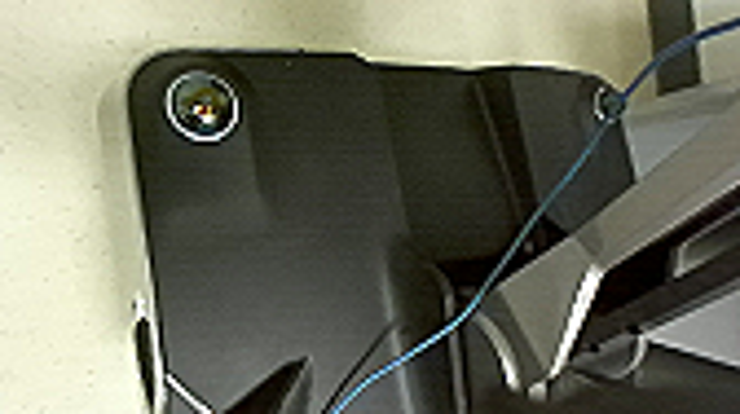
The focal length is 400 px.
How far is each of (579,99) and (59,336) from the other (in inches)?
29.48

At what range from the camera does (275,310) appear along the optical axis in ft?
1.058

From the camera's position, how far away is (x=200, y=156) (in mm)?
314

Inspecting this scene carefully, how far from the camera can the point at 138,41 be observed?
556mm

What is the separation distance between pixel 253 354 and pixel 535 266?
0.753 feet

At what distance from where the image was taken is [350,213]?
14.02 inches

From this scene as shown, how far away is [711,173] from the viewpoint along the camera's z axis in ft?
0.684

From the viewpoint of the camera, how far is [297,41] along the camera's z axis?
0.663m

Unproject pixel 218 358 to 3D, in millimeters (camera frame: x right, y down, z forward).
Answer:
(-114, 115, 301)

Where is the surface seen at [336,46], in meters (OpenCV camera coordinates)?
(-0.057, -0.280, 0.696)

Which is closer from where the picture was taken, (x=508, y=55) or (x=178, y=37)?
(x=178, y=37)

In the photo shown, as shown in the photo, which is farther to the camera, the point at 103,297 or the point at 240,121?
the point at 103,297

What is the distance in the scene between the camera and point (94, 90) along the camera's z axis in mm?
531

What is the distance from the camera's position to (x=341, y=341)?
0.334 meters

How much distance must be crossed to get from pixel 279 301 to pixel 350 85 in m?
0.206

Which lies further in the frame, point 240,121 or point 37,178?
point 37,178

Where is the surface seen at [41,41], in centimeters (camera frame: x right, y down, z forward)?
(-41.7, -21.0, 50.8)

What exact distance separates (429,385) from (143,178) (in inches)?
11.21

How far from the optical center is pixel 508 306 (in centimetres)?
31.6

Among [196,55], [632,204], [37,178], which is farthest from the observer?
[37,178]

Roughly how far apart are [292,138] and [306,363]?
0.260 m

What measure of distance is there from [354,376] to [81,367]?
1.308 ft

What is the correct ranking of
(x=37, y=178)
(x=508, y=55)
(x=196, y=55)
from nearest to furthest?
(x=196, y=55) → (x=37, y=178) → (x=508, y=55)
